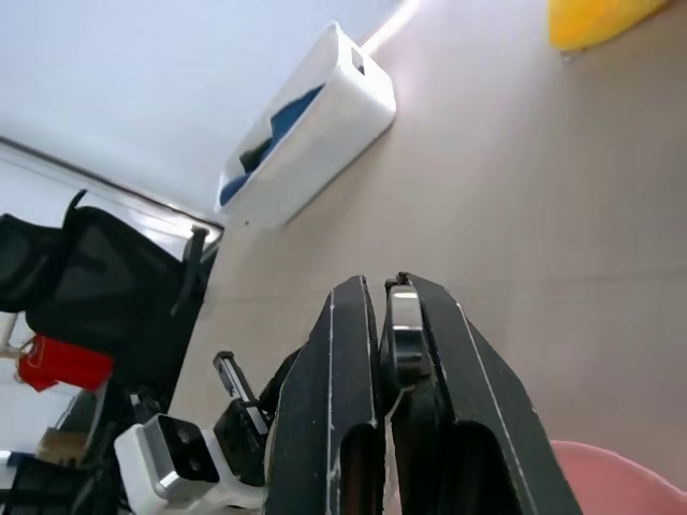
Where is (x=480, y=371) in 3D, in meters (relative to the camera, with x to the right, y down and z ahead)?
(0.021, 0.017, 0.064)

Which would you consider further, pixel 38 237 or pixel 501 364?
pixel 38 237

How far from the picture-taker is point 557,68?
27.9 centimetres

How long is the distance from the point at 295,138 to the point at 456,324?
0.401 m

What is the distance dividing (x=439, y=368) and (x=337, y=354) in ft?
0.051

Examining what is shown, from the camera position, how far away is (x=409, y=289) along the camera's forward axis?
7.4cm

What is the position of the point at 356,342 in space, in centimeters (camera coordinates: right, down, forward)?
(0.3, 1.4, 6.9)

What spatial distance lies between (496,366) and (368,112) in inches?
15.82

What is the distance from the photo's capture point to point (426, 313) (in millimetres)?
74

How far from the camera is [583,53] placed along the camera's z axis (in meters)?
0.267

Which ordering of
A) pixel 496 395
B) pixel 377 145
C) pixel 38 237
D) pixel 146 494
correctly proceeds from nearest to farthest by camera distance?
pixel 496 395, pixel 146 494, pixel 377 145, pixel 38 237

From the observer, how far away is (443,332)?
0.070 meters

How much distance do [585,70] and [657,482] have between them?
0.231 meters

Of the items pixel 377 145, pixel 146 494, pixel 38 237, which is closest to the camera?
pixel 146 494

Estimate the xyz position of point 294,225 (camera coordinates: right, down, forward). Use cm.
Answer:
(-5.4, -3.8, 52.3)

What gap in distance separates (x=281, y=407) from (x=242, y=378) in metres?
0.224

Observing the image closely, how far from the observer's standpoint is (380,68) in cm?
50.3

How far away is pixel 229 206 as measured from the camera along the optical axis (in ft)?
1.717

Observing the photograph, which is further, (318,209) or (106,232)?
(106,232)

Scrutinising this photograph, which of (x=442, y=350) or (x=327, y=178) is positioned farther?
(x=327, y=178)

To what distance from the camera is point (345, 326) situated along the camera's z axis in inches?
2.85

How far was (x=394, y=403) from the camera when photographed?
0.211ft

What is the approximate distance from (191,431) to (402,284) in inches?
8.15
